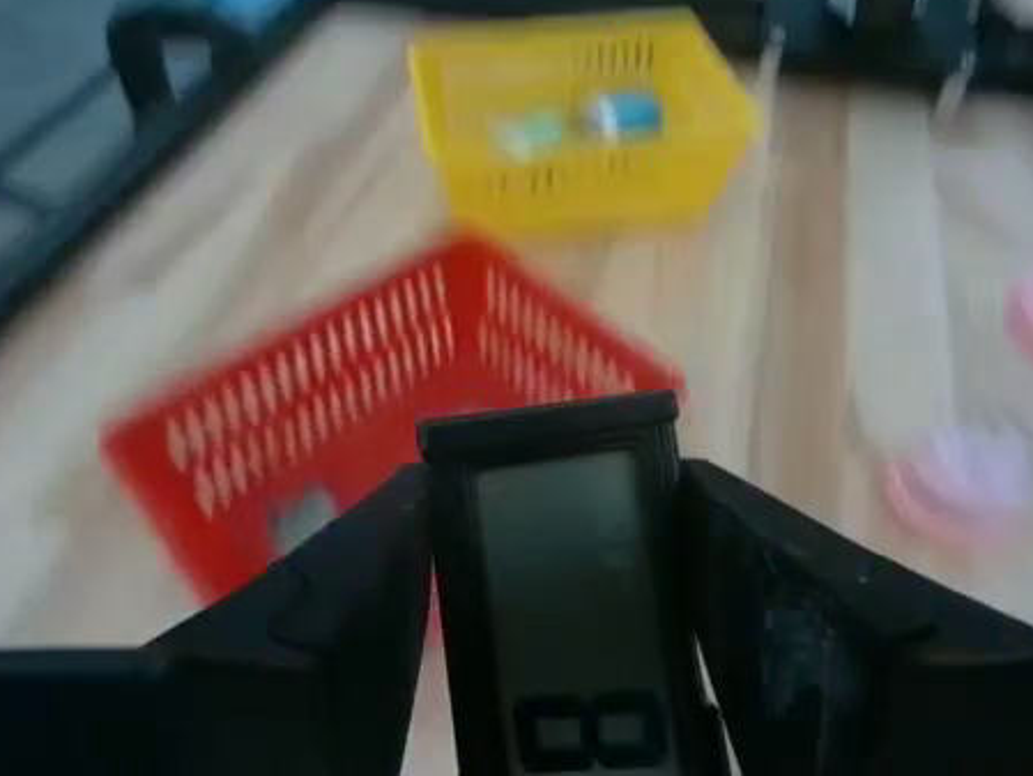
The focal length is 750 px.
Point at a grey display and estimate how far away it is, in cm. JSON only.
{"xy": [562, 567], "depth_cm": 9.2}
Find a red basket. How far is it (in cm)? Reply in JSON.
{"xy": [396, 408], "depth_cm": 29.6}
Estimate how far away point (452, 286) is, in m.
0.293
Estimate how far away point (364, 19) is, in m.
0.524
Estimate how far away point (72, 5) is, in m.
2.457
